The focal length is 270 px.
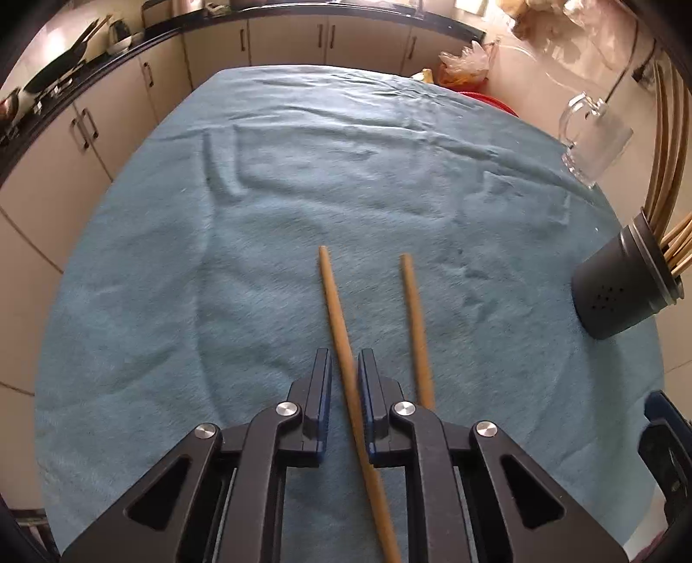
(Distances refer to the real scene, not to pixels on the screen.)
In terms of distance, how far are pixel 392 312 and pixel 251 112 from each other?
9.71 inches

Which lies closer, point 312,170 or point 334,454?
point 334,454

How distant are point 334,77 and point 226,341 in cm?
36.3

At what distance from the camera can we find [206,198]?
0.541 ft

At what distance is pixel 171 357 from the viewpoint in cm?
11.7

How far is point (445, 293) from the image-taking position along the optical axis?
0.504 ft

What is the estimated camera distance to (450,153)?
22.5cm

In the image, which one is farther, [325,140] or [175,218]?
[325,140]

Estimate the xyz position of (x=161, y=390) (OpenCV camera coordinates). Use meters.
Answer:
(-0.096, 0.054, 0.108)

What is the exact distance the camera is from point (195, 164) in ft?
0.59

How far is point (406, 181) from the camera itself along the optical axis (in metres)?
0.19

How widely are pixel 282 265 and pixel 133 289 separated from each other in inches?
3.96

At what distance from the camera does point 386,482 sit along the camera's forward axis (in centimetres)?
10.4

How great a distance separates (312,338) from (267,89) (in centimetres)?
30.9

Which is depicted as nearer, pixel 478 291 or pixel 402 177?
pixel 478 291

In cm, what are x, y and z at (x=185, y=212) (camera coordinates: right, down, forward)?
(-11.2, -5.4, 15.8)

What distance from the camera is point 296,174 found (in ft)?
0.60
